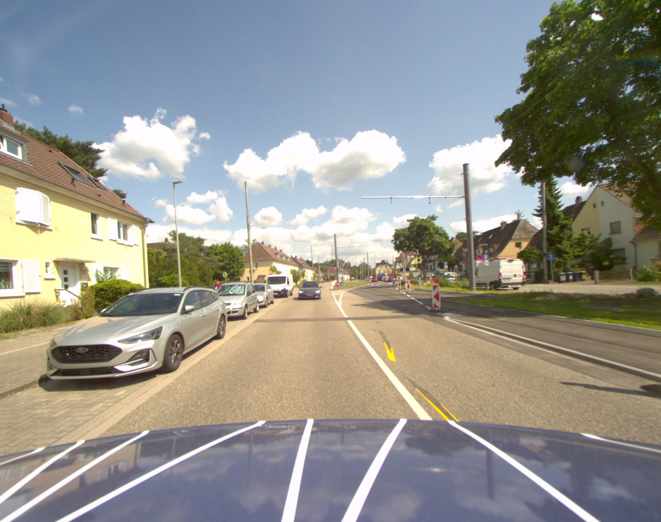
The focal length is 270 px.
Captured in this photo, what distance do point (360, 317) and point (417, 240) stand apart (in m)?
31.5

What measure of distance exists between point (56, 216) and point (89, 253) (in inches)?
91.2

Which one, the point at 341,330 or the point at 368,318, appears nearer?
the point at 341,330

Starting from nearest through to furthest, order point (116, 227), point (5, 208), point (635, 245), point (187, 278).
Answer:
1. point (5, 208)
2. point (116, 227)
3. point (187, 278)
4. point (635, 245)

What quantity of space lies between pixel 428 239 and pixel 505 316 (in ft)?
102

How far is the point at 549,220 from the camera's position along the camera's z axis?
29.1m

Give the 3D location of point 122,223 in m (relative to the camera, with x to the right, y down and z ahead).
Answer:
(-13.00, -2.32, 16.34)

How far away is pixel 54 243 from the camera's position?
38.0 feet

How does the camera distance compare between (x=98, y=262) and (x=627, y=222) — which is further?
(x=627, y=222)

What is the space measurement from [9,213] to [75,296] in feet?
14.4

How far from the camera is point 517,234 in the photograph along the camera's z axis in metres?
47.2

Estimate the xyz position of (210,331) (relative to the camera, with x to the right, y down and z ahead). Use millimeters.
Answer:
(-2945, 1720, 6342)

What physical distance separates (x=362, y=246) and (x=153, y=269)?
120 feet

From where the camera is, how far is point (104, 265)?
47.4ft

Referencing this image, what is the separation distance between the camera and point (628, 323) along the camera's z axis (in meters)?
8.91

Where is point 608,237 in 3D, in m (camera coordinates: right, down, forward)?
(27.06, -2.16, 29.46)

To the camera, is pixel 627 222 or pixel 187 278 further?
pixel 627 222

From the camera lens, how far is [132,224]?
17.2 m

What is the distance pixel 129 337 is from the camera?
156 inches

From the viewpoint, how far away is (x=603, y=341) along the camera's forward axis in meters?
6.94

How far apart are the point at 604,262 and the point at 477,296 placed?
17.9 meters

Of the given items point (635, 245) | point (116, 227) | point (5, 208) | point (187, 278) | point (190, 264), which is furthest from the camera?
point (635, 245)

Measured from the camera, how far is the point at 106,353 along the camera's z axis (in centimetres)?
357
